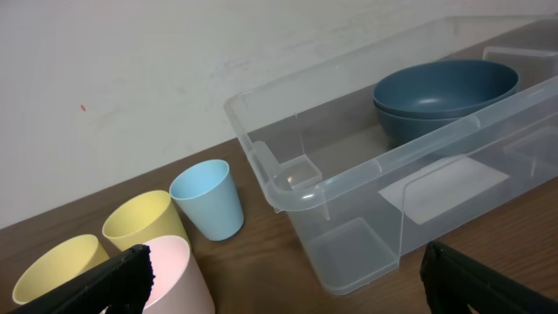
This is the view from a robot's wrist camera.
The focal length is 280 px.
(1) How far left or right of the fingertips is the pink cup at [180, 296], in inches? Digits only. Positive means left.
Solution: 3.0
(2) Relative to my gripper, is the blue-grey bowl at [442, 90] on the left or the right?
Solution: right
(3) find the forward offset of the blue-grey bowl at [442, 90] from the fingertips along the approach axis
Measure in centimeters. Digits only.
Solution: 36.7
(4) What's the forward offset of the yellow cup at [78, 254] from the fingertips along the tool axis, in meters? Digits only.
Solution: 0.157
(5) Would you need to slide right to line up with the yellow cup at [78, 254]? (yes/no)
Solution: No
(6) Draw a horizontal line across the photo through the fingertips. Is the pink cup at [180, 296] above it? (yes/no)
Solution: No
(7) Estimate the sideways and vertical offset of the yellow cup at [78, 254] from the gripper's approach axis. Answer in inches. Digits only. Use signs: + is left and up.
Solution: 8.7, -6.2
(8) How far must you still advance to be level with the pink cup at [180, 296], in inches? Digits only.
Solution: 3.1
